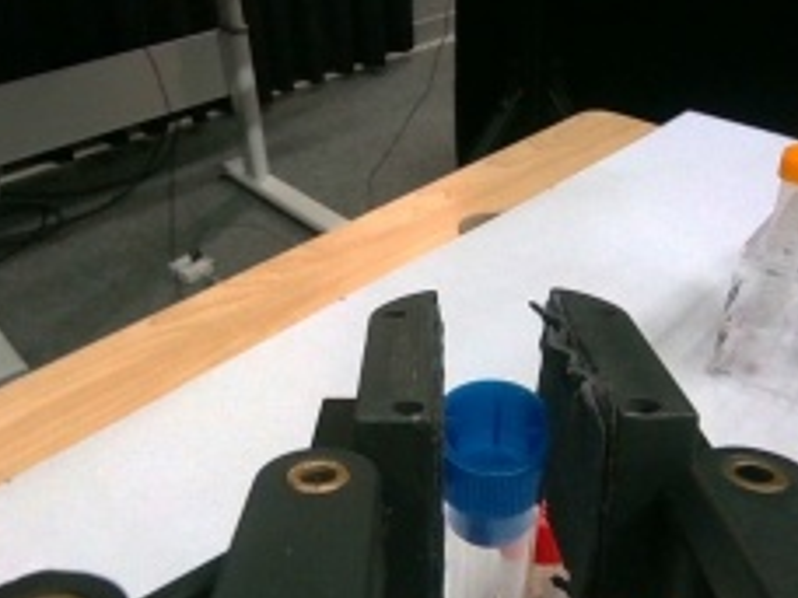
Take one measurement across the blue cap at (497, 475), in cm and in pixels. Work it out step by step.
Physical size ~ 2.0 cm
Edge pixels: (497, 382), (497, 543)
Apparent size = 543 - 382 = 161 px
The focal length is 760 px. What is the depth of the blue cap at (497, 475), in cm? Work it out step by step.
Depth = focal length * physical size / apparent size = 760 * 2.0 / 161 = 9.4 cm
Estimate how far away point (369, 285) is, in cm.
50.2
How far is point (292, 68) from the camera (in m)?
2.392
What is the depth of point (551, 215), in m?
0.528
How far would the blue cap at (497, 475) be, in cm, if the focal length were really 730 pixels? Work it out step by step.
Depth = focal length * physical size / apparent size = 730 * 2.0 / 161 = 9.1 cm
